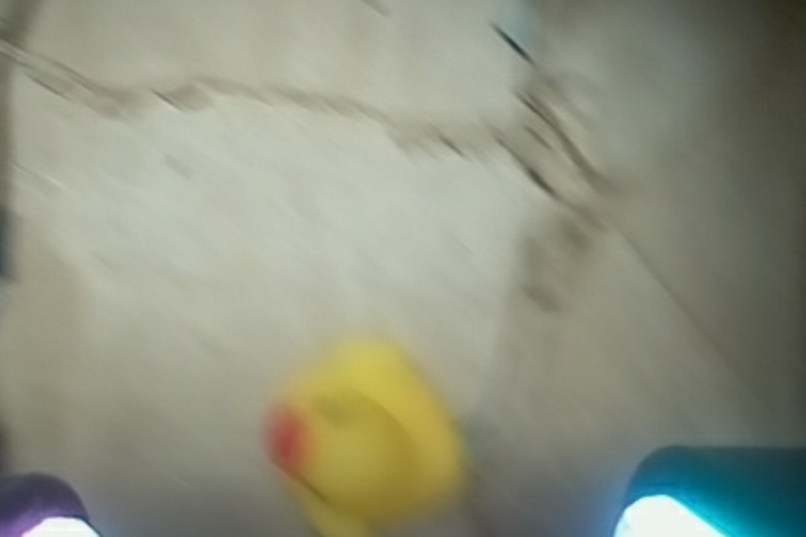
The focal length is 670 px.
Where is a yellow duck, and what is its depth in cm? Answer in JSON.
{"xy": [364, 443], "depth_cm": 10.6}
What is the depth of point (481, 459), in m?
0.123
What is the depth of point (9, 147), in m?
0.131
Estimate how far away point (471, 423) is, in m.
0.124
